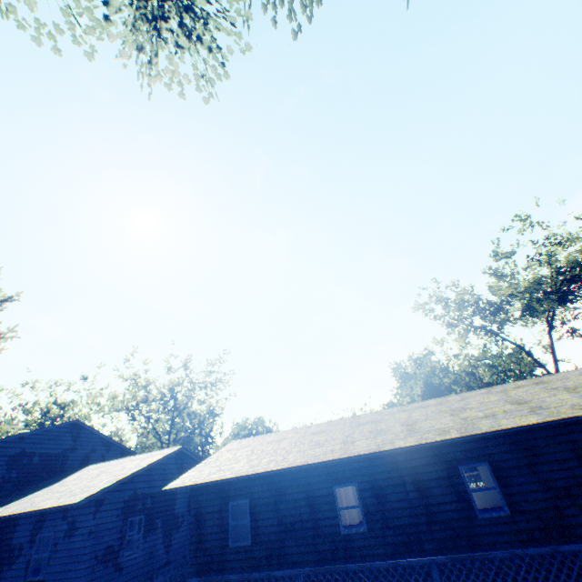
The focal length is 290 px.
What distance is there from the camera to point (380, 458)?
1212 centimetres

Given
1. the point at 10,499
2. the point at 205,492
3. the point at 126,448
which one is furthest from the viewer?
the point at 126,448

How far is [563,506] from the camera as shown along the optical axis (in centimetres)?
966

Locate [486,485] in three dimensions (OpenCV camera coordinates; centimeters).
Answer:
(1208, 1197, 1794)

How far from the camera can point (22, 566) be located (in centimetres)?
1293

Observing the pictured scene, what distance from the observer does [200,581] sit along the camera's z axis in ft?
40.8

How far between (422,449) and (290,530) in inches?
252

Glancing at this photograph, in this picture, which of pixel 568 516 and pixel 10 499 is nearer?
pixel 568 516

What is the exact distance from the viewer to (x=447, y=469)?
1118cm

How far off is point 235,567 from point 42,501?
31.3ft

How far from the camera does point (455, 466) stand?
11.1 metres

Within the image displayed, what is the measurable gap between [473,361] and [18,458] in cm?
4156

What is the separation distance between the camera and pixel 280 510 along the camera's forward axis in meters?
12.5

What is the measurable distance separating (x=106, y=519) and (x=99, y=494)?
1547 millimetres

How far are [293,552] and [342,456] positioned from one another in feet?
14.5

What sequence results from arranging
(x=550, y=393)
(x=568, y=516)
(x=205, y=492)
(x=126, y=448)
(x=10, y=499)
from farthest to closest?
(x=126, y=448), (x=10, y=499), (x=205, y=492), (x=550, y=393), (x=568, y=516)

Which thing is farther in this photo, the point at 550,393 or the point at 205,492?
the point at 205,492

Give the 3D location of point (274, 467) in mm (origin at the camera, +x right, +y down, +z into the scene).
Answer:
(-711, 7479, 12305)

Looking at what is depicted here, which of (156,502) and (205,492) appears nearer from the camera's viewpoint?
(205,492)

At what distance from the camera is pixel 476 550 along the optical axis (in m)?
9.91

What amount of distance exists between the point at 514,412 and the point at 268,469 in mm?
10080

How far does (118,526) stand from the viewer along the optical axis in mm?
13766

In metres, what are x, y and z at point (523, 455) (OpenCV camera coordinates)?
(8.47, 5.98, 10.61)
